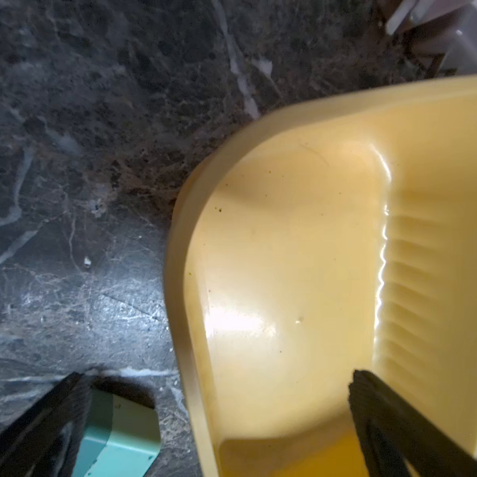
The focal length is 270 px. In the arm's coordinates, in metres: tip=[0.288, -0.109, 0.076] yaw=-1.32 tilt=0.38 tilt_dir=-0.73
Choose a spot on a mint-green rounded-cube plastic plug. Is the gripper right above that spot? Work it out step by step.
Mint-green rounded-cube plastic plug: pixel (120, 438)
Where the gripper would land: (182, 301)
Offset right in the image ≈ -0.038 m
Offset up in the image ≈ -0.054 m
Image right, in the arm's axes = (cos(yaw), sin(yaw)) = (cos(-1.32), sin(-1.32)) = (0.248, -0.969)
Image up, in the arm's axes = (-sin(yaw), cos(yaw)) = (0.969, 0.248)
Move = offset right × image right + offset up × image up = -0.038 × (0.248, -0.969) + (-0.054) × (0.969, 0.248) = (-0.062, 0.023) m
New position = tip + move = (0.288, -0.109) + (-0.062, 0.023) = (0.226, -0.086) m
Distance to move = √((-0.062)² + 0.023²) = 0.066 m
Lined up (within 0.02 m)? 0.066 ≥ 0.02, so no
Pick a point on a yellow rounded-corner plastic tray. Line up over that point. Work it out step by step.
Yellow rounded-corner plastic tray: pixel (183, 263)
Where the gripper would land: (182, 301)
Offset right in the image ≈ -0.011 m
Offset up in the image ≈ 0.045 m
Image right, in the arm's axes = (cos(yaw), sin(yaw)) = (cos(-1.32), sin(-1.32)) = (0.248, -0.969)
Image up, in the arm's axes = (-sin(yaw), cos(yaw)) = (0.969, 0.248)
Move = offset right × image right + offset up × image up = -0.011 × (0.248, -0.969) + 0.045 × (0.969, 0.248) = (0.041, 0.022) m
New position = tip + move = (0.288, -0.109) + (0.041, 0.022) = (0.329, -0.087) m
Distance to move = √(0.041² + 0.022²) = 0.047 m
Already lined up (within 0.02 m)? 0.047 ≥ 0.02, so no
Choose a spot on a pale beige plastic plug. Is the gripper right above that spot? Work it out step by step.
Pale beige plastic plug: pixel (473, 44)
Where the gripper would land: (182, 301)
Offset right in the image ≈ 0.147 m
Offset up in the image ≈ 0.123 m
Image right, in the arm's axes = (cos(yaw), sin(yaw)) = (cos(-1.32), sin(-1.32)) = (0.248, -0.969)
Image up, in the arm's axes = (-sin(yaw), cos(yaw)) = (0.969, 0.248)
Move = offset right × image right + offset up × image up = 0.147 × (0.248, -0.969) + 0.123 × (0.969, 0.248) = (0.156, -0.112) m
New position = tip + move = (0.288, -0.109) + (0.156, -0.112) = (0.444, -0.221) m
Distance to move = √(0.156² + (-0.112)²) = 0.192 m
Lined up (within 0.02 m)? 0.192 ≥ 0.02, so no
